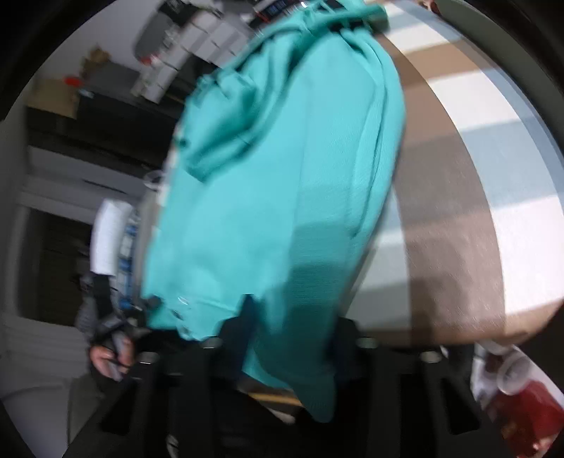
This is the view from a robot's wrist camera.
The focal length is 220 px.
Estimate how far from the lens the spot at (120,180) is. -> Around 214.7 cm
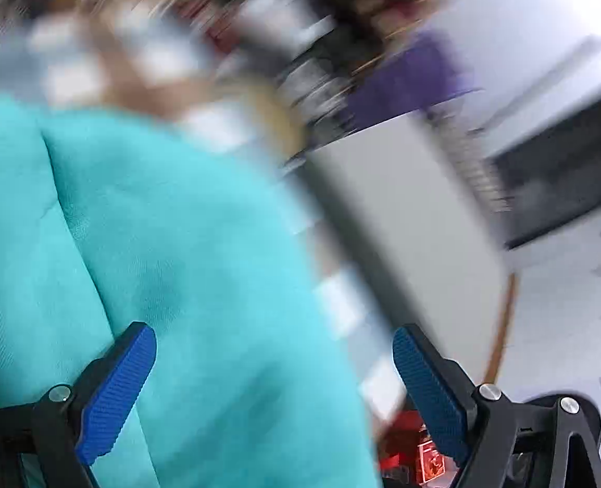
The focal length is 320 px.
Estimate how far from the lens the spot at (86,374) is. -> Around 7.0 cm
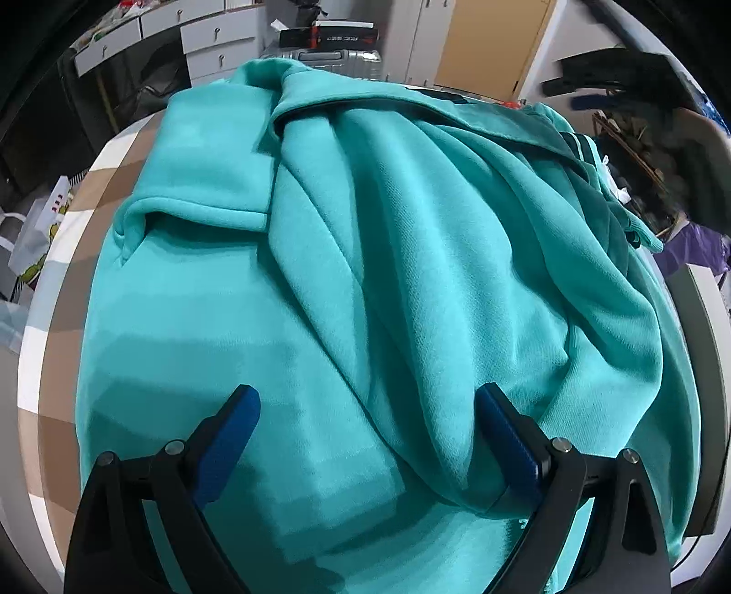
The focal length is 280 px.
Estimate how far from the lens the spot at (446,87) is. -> Around 138.0 cm
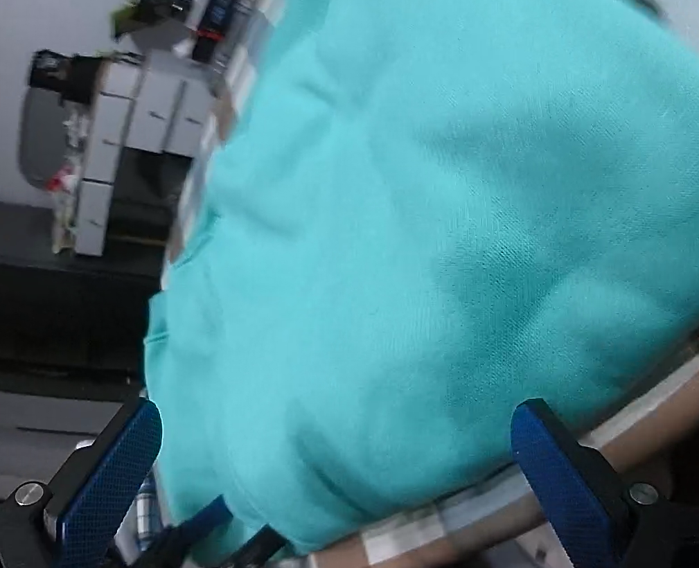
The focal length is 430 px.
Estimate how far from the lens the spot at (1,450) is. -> Around 225.5 cm
